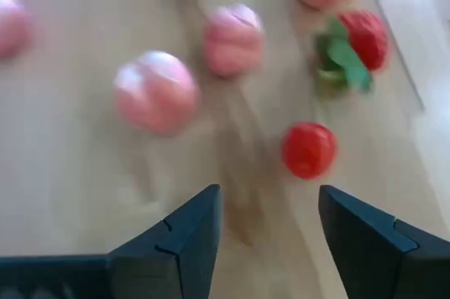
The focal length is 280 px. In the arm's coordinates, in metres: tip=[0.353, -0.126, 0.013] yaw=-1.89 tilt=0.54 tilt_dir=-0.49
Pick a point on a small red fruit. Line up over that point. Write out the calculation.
Small red fruit: at (308, 150)
Where the gripper would land: (269, 195)
Offset right in the picture ≈ 0.015 m
Offset up in the picture ≈ 0.020 m
Picture right, in the arm's axes = (cos(yaw), sin(yaw)) = (cos(-1.89), sin(-1.89)) = (-0.314, -0.949)
Picture up, in the arm's axes = (-sin(yaw), cos(yaw)) = (0.949, -0.314)
Move = offset right × picture right + offset up × picture up = 0.015 × (-0.314, -0.949) + 0.020 × (0.949, -0.314) = (0.014, -0.021) m
Target = tip + move = (0.353, -0.126) + (0.014, -0.021) = (0.367, -0.147) m
Distance to move = √(0.014² + (-0.021)²) = 0.025 m
Lined up before moving (within 0.02 m)? 0.025 ≥ 0.02, so no
